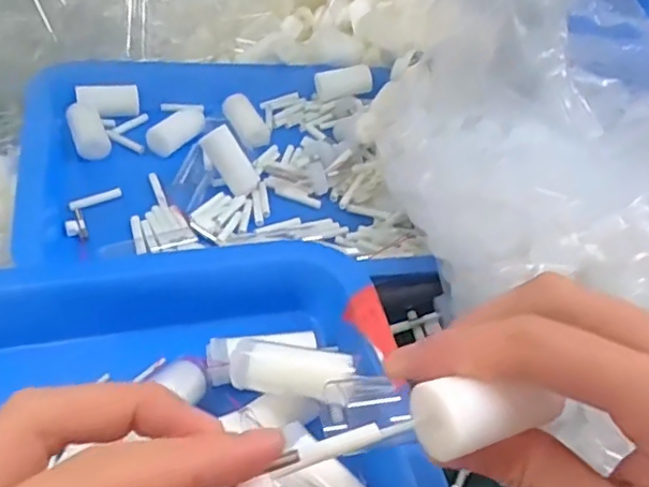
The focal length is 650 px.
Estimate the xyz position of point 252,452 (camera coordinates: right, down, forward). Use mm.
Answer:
(-17, 48, 150)

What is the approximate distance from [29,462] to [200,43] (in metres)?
0.436

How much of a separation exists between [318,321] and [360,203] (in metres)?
0.113

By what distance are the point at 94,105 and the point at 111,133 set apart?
0.078 feet

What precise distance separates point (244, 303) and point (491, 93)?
212 millimetres

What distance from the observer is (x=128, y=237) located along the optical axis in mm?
360

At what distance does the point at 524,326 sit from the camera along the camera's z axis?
170 mm

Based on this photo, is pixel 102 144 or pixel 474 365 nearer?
pixel 474 365

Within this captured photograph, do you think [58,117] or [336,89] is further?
[336,89]

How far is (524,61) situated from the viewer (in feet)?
1.319

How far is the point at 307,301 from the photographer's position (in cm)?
32.0

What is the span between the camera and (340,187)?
1.377 feet

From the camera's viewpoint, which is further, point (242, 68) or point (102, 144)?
point (242, 68)

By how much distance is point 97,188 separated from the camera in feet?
1.274

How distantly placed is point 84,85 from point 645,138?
369mm

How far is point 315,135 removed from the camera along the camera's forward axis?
1.510 feet

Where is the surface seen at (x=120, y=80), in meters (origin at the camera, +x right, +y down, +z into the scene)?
(-0.143, -0.114, 0.454)

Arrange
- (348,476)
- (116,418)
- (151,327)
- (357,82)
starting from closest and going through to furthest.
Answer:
(116,418), (348,476), (151,327), (357,82)

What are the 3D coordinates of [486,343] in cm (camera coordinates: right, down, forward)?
(4.3, 2.7, 17.3)

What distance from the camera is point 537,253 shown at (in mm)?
286

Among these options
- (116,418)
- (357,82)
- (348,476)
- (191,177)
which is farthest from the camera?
(357,82)

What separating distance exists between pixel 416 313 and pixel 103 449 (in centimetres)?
24.6

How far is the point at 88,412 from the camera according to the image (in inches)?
6.06
